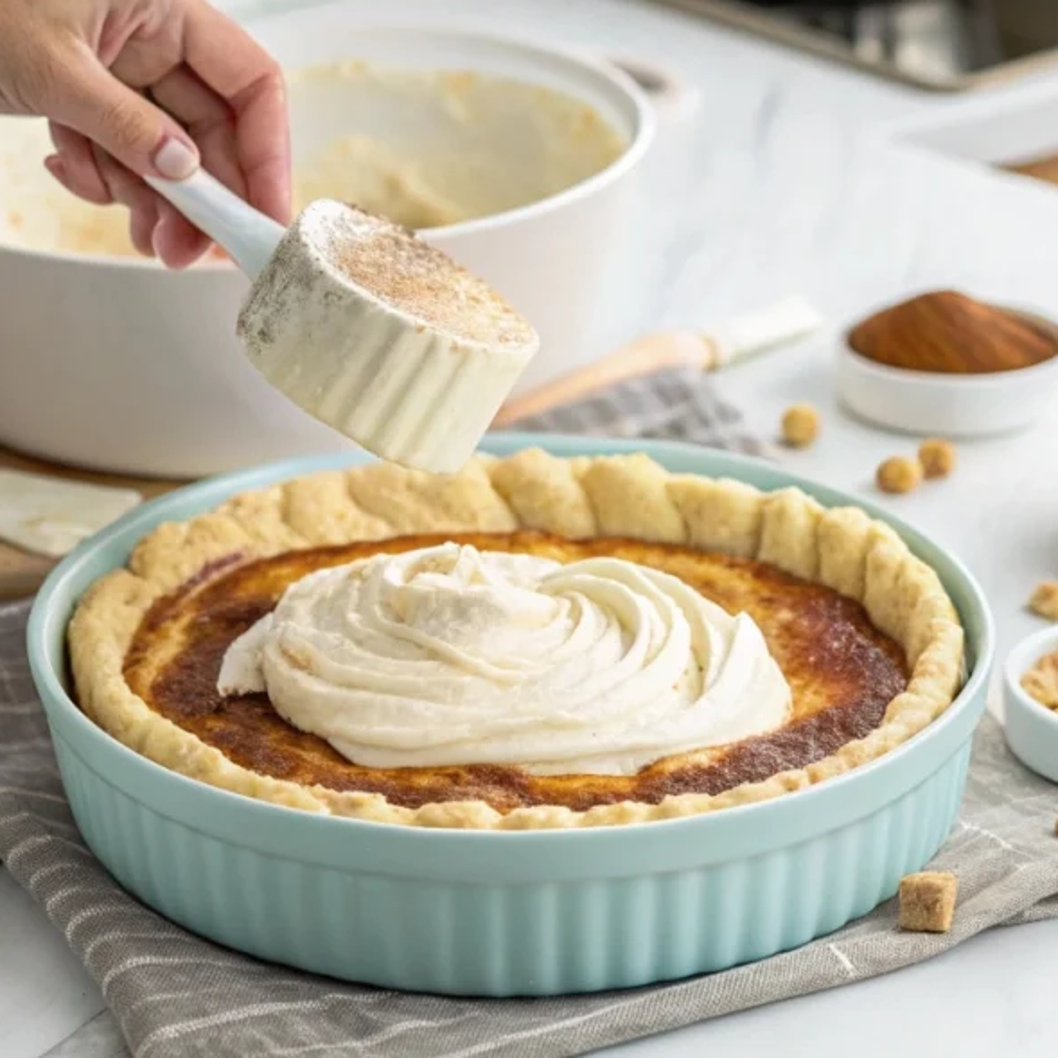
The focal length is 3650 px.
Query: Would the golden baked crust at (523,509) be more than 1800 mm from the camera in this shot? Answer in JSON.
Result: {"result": false}
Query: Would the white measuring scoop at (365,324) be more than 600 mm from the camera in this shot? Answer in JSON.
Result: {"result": true}
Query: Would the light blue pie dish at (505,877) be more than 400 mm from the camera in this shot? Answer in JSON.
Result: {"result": true}
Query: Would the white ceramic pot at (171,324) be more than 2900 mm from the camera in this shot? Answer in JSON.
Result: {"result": false}
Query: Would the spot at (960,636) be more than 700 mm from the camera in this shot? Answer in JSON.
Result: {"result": true}
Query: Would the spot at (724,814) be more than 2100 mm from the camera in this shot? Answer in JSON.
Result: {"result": false}
